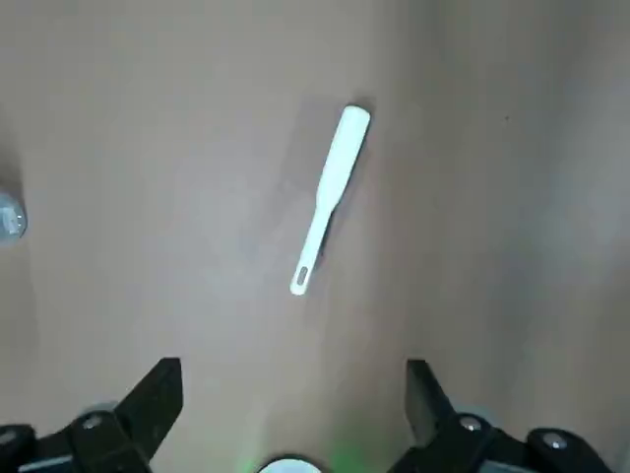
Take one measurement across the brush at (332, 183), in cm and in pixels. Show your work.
True size ≈ 27.7 cm
Edge pixels: (293, 294), (360, 106)
Size in the image = √((360 − 293)² + (294 − 106)²) = 200 px
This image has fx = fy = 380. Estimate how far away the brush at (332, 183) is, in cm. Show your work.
Distance = focal length × true size ÷ size in the image = 380 × 27.7 ÷ 200 = 52.6 cm
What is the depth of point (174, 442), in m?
0.70
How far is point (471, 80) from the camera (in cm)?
55.9
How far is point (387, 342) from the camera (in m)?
0.65
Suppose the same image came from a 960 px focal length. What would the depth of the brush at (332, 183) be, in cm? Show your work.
Distance = focal length × true size ÷ size in the image = 960 × 27.7 ÷ 200 = 133.0 cm
